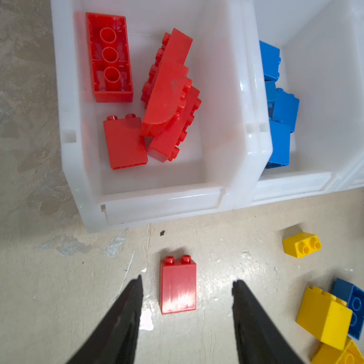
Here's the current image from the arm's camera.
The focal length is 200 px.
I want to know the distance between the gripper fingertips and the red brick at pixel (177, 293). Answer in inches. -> 3.8 in
